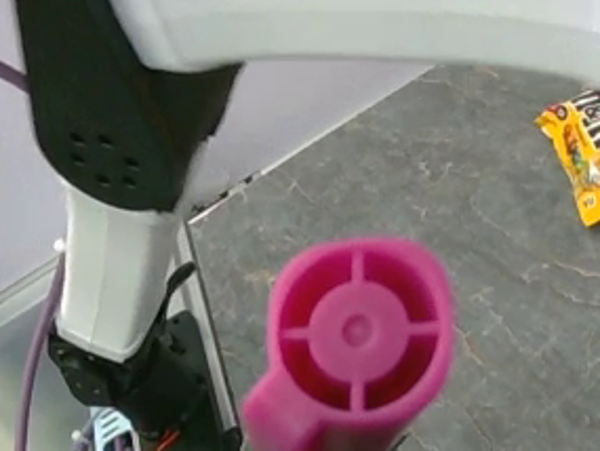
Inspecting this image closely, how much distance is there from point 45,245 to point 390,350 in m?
0.89

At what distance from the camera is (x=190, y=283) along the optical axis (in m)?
0.78

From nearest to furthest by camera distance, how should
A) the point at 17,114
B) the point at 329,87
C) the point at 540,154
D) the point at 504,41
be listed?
the point at 504,41 → the point at 540,154 → the point at 17,114 → the point at 329,87

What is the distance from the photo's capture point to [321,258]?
0.258ft

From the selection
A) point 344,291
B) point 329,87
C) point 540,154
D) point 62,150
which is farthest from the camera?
point 329,87

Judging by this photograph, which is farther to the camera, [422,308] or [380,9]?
[380,9]

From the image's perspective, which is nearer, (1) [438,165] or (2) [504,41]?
(2) [504,41]

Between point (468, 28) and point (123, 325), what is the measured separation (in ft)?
0.97

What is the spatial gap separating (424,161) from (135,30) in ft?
1.49

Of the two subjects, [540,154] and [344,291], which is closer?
[344,291]

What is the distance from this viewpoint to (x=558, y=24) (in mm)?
251

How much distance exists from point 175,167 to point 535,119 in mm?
405

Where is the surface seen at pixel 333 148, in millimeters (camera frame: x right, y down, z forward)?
(33, -72, 812)

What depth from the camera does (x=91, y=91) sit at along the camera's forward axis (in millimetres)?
324

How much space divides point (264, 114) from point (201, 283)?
0.716ft

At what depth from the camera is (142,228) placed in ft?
1.34

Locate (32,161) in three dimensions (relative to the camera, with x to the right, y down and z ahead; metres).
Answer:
(-0.270, -0.063, 0.863)

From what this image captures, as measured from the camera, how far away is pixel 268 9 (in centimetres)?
29.2

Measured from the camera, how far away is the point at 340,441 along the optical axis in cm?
8.0

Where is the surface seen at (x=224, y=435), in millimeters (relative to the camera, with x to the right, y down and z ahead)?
(-58, 160, 618)

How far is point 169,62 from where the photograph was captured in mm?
317

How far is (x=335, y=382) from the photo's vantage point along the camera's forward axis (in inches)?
3.02
